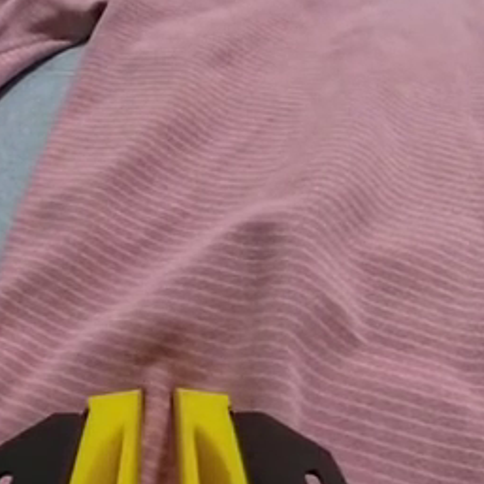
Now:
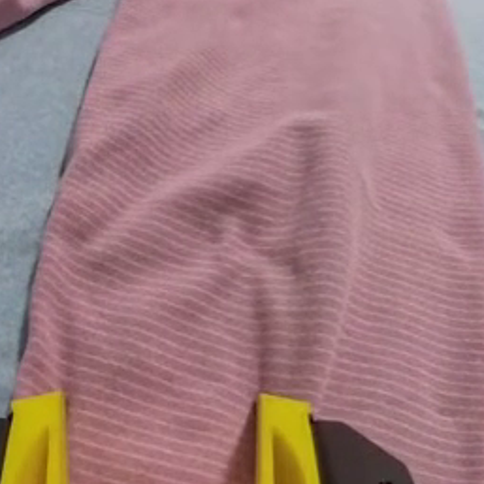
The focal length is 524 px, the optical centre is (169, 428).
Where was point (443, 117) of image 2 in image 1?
[480, 174]
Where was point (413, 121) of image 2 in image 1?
[435, 187]
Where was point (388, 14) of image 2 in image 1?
[419, 25]
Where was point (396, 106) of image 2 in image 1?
[414, 166]
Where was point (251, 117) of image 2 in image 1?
[208, 217]
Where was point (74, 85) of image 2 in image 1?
[24, 185]
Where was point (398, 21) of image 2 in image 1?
[431, 34]
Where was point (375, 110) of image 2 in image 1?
[382, 178]
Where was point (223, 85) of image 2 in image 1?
[181, 171]
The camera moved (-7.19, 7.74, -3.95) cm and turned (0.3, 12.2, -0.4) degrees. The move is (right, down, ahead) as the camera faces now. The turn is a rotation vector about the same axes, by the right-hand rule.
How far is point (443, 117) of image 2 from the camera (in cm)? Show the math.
Same point in image 1: (480, 174)
Lens distortion: too large to triangulate
Depth ~ 26.8 cm
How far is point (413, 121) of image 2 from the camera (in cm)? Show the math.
Same point in image 1: (435, 187)
Lens distortion: too large to triangulate
Depth ~ 26.4 cm
